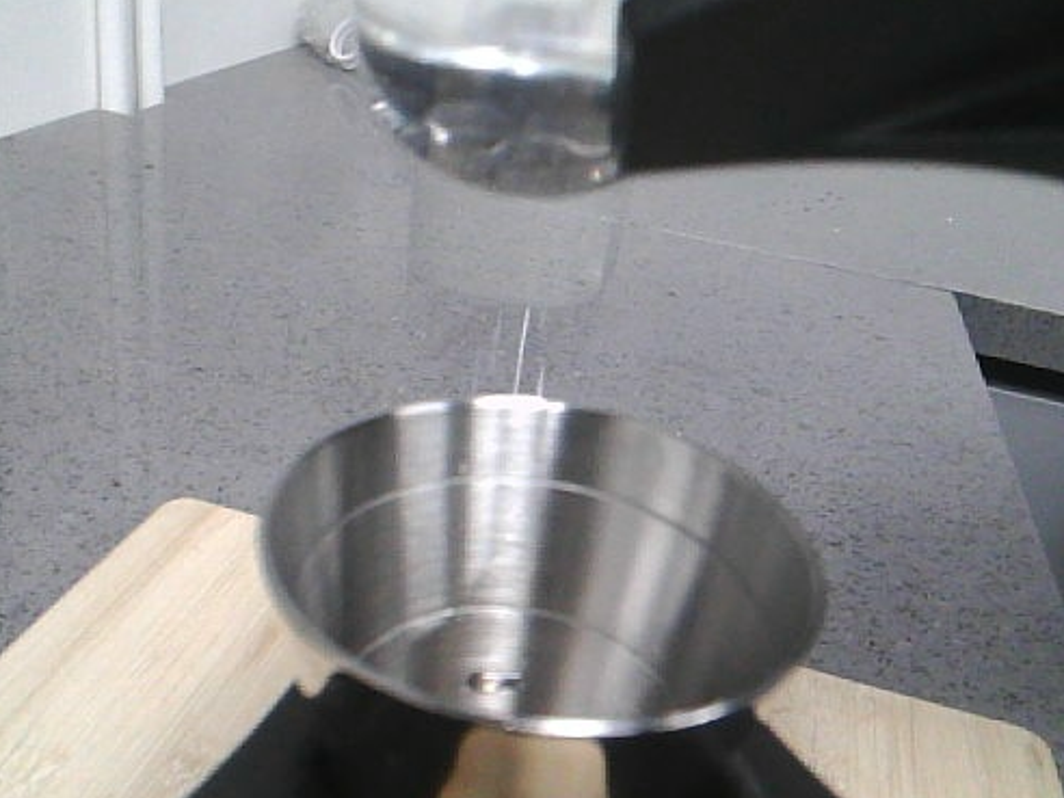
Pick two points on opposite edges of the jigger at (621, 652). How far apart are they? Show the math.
Actual size ~ 4.4 cm
Endpoints: (327, 740), (822, 592)
Apparent size = sqrt((822 - 327)**2 + (740 - 592)**2) = 517 px
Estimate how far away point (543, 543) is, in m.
0.118
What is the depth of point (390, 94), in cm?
11.5
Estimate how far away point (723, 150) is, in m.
0.109
